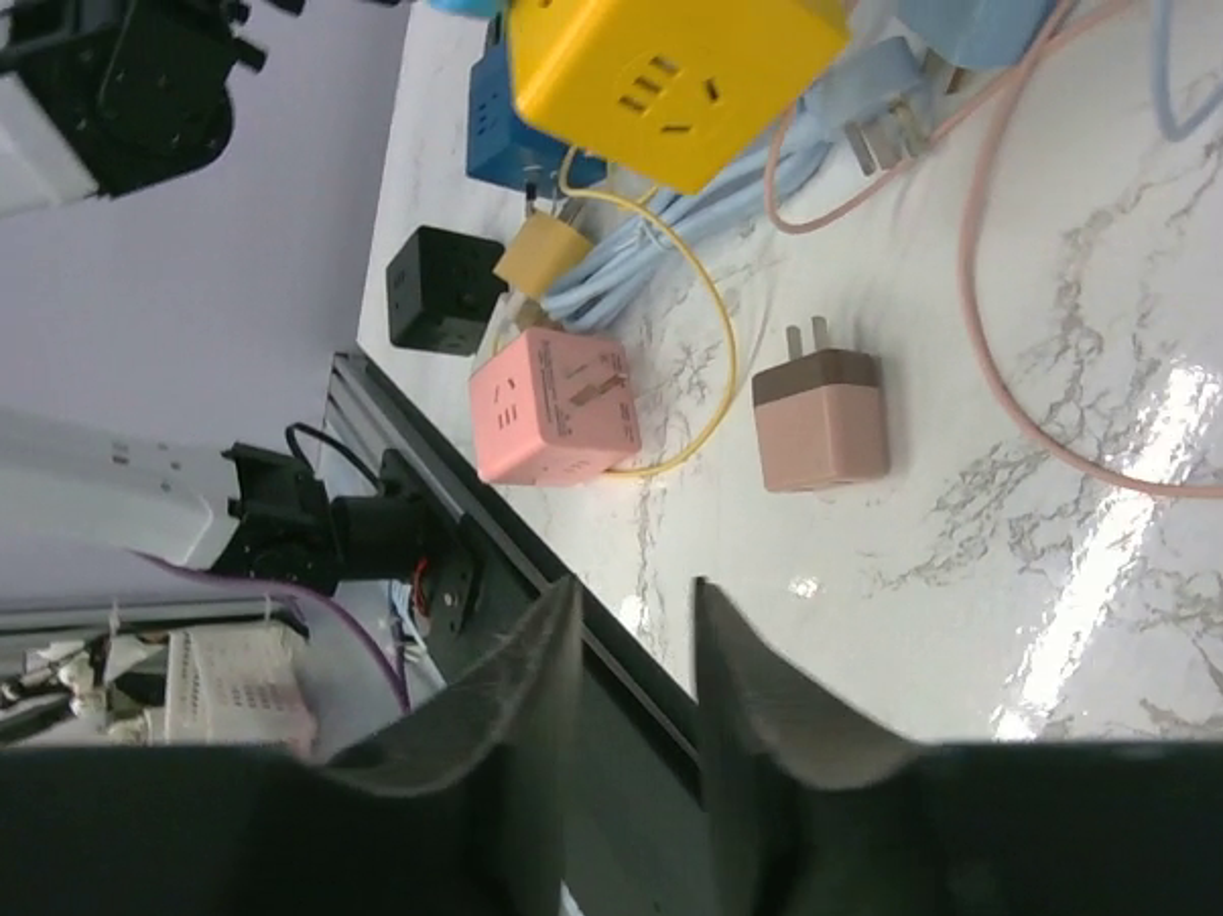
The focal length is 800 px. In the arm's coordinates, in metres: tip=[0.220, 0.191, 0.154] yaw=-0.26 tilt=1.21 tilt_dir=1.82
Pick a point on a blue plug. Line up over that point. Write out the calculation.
Blue plug: pixel (508, 153)
Going straight down, the gripper lands at: (1024, 582)
Error right in the image ≈ -0.221 m
Error up in the image ≈ 0.211 m
Image right, in the arm's axes = (cos(yaw), sin(yaw)) = (cos(-0.26), sin(-0.26)) = (0.966, -0.257)
Image up, in the arm's axes = (-sin(yaw), cos(yaw)) = (0.257, 0.966)
Move = error right × image right + error up × image up = -0.221 × (0.966, -0.257) + 0.211 × (0.257, 0.966) = (-0.159, 0.261) m
Target = tip + move = (0.220, 0.191) + (-0.159, 0.261) = (0.061, 0.452) m
Distance to move = √((-0.159)² + 0.261²) = 0.306 m
Lined up already (within 0.02 m)? 0.306 ≥ 0.02, so no
